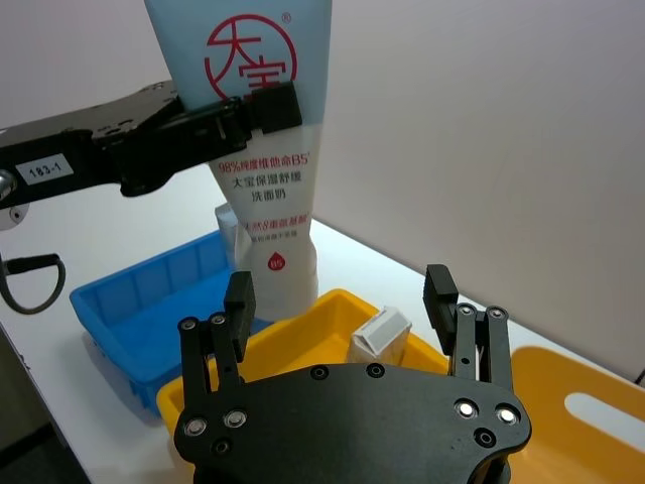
[request] I'd like the distance from the camera to the surface at (x=313, y=99). Measure in centimetres.
[reply] 17.0 cm
[request] Let me know the depth of the tube at (x=258, y=170). Measure in centimetres.
[reply] 19.0 cm
[request] i need the depth for the surface at (x=439, y=415)
Measure in centimetres.
[reply] 10.0 cm
[request] What's the camera depth reading for the surface at (x=172, y=399)? Measure in centimetres.
[reply] 35.8 cm
